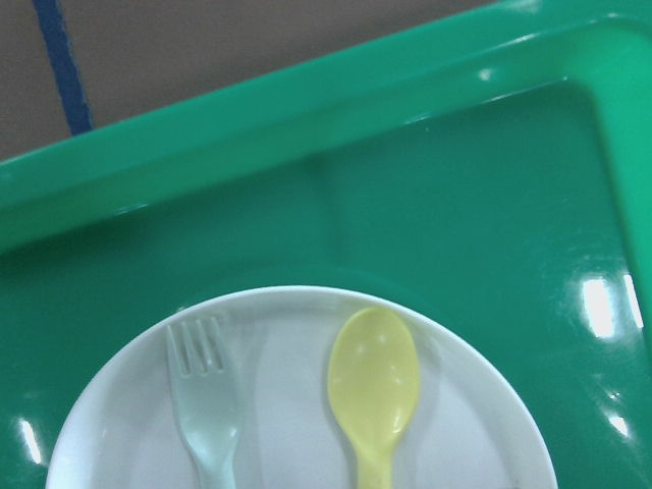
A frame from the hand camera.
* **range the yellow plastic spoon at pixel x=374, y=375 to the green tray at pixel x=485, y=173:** 0.083 m.
